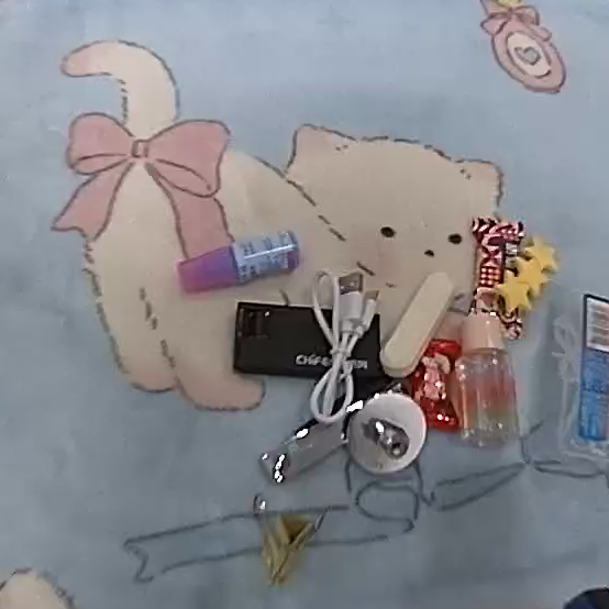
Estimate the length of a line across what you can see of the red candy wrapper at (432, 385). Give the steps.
Actual size ≈ 4.2 cm
Edge pixels: (432, 427), (433, 340)
Size in the image = sqrt((433 - 432)^2 + (427 - 340)^2) = 87 px
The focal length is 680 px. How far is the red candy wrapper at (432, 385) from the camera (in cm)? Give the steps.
Depth = focal length * actual size / size in the image = 680 * 4.2 / 87 = 32.8 cm
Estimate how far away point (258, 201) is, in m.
0.330
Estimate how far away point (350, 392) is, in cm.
29.6
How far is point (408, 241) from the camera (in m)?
0.334
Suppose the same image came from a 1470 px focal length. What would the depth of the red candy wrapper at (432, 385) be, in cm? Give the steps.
Depth = focal length * actual size / size in the image = 1470 * 4.2 / 87 = 71.0 cm
